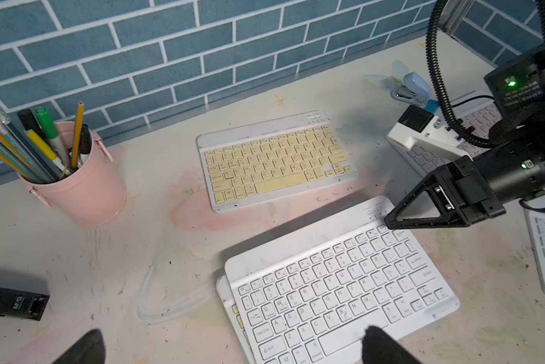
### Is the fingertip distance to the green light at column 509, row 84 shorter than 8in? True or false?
False

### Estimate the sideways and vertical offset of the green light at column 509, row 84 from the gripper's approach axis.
10.2in right, 2.1in up

